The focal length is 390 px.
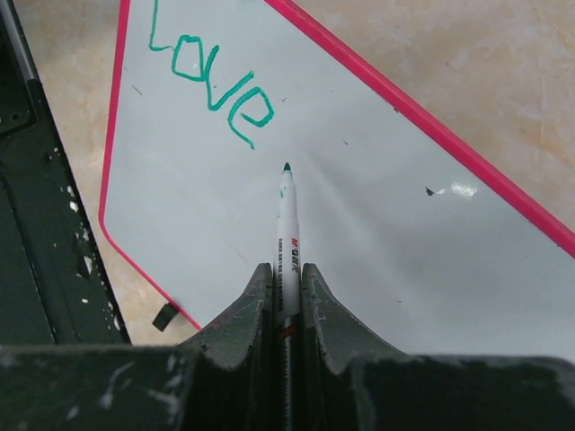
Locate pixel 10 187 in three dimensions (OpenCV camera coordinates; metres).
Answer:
(-0.284, -0.029, 0.406)

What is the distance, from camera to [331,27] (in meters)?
0.40

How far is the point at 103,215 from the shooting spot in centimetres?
34.3

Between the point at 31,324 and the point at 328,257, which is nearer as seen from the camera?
the point at 328,257

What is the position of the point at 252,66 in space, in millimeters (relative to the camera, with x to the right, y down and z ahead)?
(-16, -71, 186)

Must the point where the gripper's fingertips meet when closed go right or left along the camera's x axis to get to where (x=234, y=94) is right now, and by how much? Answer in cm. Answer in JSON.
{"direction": "left", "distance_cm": 2.9}

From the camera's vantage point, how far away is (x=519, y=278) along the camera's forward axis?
0.16 metres

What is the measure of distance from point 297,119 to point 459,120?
0.860 feet

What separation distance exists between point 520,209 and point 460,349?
9.0 cm

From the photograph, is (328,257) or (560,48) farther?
(560,48)

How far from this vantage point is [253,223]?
243mm

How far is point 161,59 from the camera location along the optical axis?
0.714ft

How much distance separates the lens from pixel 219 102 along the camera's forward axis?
0.21 metres

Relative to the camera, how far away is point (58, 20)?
16.81 inches

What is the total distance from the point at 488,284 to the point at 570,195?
0.27 meters

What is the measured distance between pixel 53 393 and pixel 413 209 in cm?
16.5

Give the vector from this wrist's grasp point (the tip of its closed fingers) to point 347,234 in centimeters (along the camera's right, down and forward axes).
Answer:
(3.0, -1.1, 5.7)

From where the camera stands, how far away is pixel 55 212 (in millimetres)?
402

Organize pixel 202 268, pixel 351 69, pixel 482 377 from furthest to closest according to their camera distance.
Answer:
1. pixel 202 268
2. pixel 351 69
3. pixel 482 377

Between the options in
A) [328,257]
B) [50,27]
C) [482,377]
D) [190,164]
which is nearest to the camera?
[482,377]

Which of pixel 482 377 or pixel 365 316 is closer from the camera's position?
pixel 482 377

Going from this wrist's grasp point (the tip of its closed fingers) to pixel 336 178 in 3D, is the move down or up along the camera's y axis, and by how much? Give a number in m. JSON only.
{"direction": "up", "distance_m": 0.040}

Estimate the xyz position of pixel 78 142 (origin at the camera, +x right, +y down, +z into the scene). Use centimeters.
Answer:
(-21.6, -7.6, 41.0)

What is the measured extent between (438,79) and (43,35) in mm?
423

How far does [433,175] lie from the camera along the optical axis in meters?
0.16

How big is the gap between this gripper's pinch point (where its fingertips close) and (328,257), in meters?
0.08

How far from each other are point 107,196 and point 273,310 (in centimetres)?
27.4
